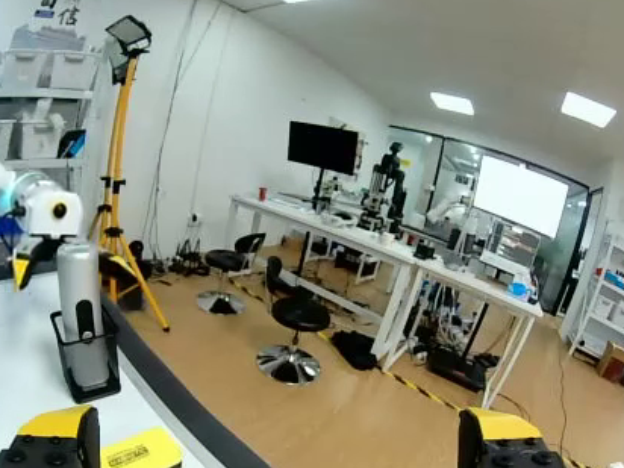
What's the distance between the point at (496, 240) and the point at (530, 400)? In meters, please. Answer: 1.28
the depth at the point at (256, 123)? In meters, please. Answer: 3.32
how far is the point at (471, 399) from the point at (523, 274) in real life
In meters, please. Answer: 0.86
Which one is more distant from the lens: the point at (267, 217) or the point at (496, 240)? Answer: point at (267, 217)
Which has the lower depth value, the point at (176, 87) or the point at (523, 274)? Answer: point at (523, 274)
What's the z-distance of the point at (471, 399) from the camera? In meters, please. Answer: 1.71
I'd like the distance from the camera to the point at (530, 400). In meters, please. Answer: 1.76
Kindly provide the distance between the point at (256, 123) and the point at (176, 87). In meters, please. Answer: 1.06
